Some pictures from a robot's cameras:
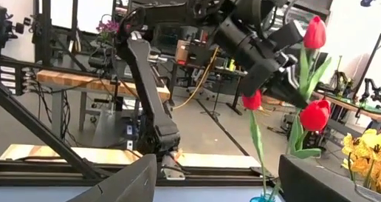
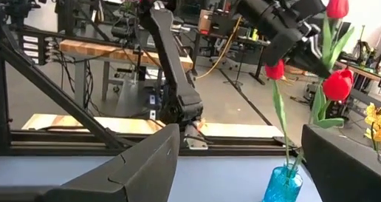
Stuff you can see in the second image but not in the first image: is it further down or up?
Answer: down
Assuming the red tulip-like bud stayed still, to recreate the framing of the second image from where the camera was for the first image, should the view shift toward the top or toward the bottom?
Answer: toward the bottom
